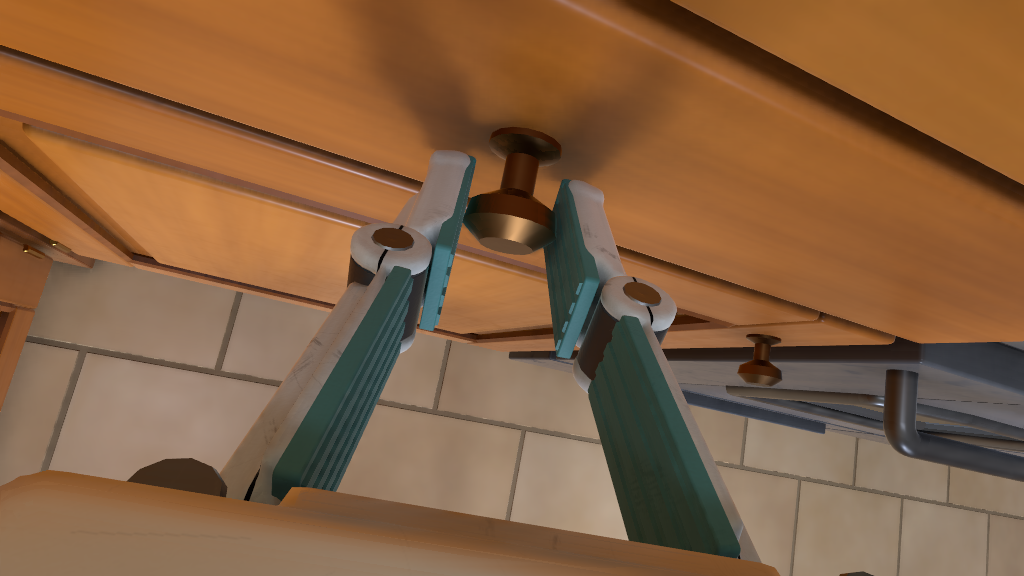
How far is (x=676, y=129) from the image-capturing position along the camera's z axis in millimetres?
152

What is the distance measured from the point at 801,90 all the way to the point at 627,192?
71mm

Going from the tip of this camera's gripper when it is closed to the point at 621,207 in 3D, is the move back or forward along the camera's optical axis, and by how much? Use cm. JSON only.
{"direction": "forward", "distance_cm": 4.2}

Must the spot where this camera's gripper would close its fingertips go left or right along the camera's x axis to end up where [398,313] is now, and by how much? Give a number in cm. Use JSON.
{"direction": "left", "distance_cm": 2.1}

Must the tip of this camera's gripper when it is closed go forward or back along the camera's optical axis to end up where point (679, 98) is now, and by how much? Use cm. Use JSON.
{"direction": "back", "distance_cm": 3.4}

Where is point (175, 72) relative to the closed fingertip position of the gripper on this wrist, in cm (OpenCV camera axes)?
(-9.8, -4.6, 0.3)

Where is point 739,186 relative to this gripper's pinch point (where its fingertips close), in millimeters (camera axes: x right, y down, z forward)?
(69, -13, 6)

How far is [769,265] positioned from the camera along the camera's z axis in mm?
246

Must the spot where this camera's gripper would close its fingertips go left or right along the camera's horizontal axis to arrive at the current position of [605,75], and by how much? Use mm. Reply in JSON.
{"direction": "right", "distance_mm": 22}

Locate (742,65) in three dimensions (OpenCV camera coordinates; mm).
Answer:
(50, -48, 128)

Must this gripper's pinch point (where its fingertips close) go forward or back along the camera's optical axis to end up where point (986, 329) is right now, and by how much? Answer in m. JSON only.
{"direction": "forward", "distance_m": 0.107}

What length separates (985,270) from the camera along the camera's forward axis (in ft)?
0.68

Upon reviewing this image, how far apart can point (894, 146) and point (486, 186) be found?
0.13 metres

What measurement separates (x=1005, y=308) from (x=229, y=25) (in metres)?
0.30

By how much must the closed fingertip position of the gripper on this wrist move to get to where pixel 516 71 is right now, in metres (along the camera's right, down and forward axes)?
(0.002, -0.034, -0.032)

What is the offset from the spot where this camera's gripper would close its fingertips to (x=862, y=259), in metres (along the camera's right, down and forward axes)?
(0.130, 0.007, 0.047)

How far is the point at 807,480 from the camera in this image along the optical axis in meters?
1.27

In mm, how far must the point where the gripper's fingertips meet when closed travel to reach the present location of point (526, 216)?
13

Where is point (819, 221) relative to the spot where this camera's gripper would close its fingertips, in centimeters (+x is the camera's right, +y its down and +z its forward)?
(10.0, -0.4, 2.0)

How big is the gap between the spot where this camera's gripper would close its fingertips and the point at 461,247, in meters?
0.14
